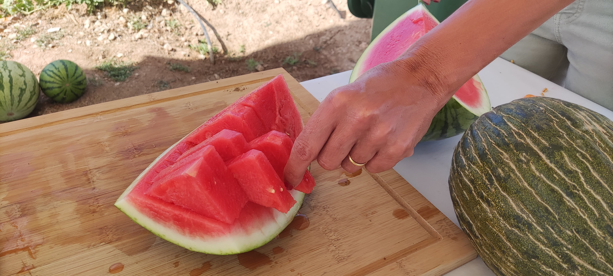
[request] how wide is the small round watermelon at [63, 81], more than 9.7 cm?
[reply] yes
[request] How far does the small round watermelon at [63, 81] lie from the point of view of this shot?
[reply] Depth: 172 cm.
